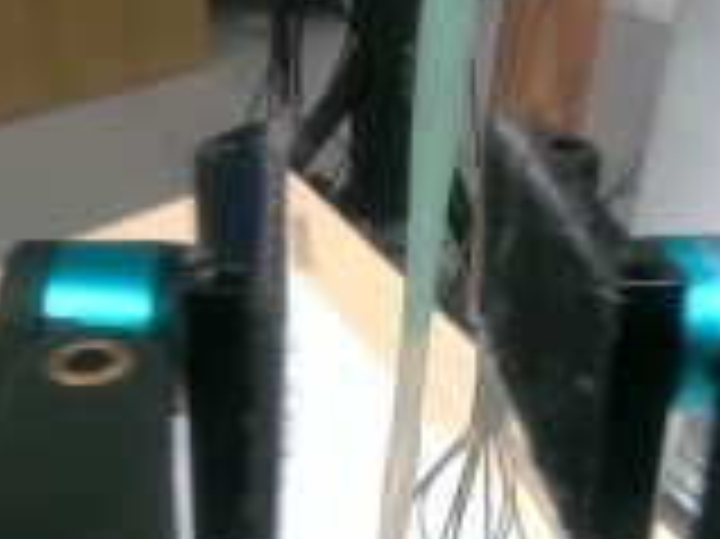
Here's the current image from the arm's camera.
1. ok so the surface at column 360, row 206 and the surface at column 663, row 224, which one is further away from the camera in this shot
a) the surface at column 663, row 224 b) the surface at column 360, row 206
b)
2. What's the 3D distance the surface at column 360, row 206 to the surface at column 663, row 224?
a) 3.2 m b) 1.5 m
b)
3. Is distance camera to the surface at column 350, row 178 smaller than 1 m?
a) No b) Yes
a)
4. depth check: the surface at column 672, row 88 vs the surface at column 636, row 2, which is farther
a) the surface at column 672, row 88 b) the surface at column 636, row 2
b)
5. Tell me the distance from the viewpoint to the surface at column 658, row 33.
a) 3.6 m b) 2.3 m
b)
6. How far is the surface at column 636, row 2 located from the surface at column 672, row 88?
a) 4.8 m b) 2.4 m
b)
